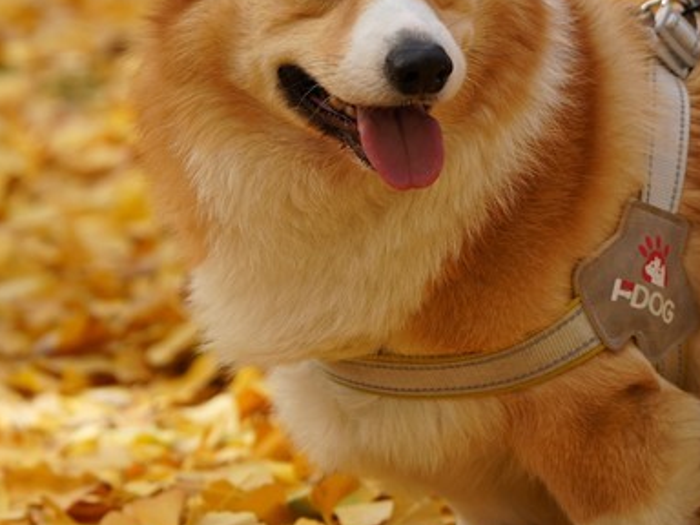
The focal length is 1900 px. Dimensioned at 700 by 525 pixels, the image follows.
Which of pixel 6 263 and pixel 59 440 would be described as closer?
pixel 59 440

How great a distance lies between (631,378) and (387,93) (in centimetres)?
53

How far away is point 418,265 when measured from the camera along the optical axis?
2523mm

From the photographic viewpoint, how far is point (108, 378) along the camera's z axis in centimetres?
386

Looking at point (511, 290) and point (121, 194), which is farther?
point (121, 194)

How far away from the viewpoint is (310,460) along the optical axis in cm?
281

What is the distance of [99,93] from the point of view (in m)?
5.36

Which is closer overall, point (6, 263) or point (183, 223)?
point (183, 223)

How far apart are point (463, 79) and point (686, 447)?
59cm

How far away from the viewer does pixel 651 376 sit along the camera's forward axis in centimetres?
256

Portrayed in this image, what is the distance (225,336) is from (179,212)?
0.61 feet

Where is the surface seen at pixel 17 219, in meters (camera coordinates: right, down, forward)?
(-0.79, -0.10, 4.58)

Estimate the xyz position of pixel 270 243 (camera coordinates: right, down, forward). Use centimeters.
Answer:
(-11, -3, 257)

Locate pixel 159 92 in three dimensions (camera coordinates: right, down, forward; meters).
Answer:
(-0.26, -0.23, 2.61)

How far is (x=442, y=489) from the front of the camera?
2726 mm

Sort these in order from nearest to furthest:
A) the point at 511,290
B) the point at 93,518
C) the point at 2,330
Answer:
the point at 511,290, the point at 93,518, the point at 2,330

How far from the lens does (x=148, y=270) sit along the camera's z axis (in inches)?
169

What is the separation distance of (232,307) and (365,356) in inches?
7.9

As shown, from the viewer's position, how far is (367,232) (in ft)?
8.29

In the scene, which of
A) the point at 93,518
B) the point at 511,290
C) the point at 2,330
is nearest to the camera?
the point at 511,290

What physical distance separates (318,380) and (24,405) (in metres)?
1.16

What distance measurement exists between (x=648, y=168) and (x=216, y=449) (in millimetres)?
1177

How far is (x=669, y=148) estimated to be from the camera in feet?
8.46
